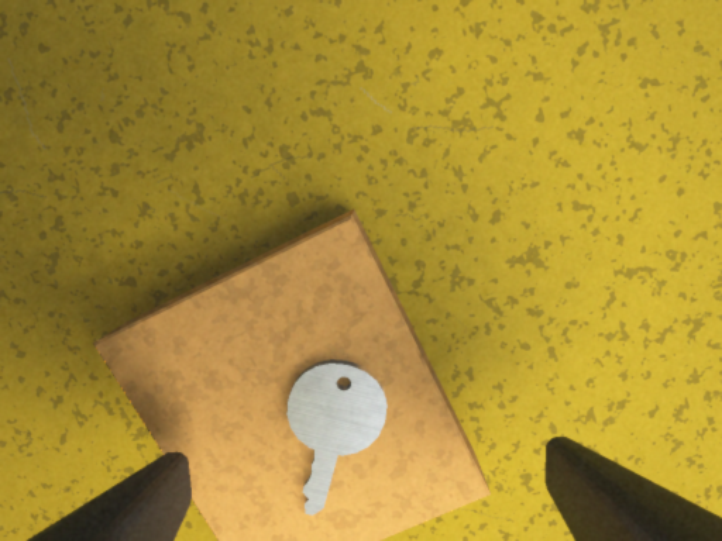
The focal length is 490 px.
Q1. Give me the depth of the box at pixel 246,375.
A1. 134 mm

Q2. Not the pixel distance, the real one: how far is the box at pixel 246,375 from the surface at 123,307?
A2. 50 mm

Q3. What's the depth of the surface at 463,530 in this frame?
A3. 167 mm

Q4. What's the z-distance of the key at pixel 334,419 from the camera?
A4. 133 mm

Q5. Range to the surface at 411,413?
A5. 135 mm

